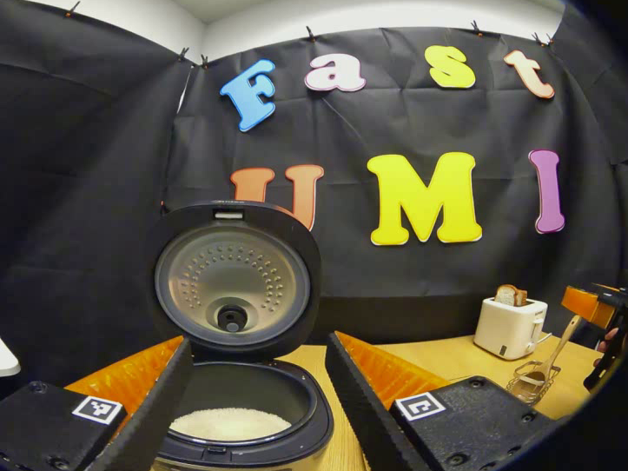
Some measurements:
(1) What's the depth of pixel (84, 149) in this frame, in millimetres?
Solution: 602 mm
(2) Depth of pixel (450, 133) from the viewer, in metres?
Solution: 0.709 m
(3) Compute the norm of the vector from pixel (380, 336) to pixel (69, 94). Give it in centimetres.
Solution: 128.5 cm
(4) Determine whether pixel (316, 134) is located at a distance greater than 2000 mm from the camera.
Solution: No
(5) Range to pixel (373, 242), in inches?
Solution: 30.6 in
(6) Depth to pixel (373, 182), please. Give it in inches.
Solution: 30.9 in
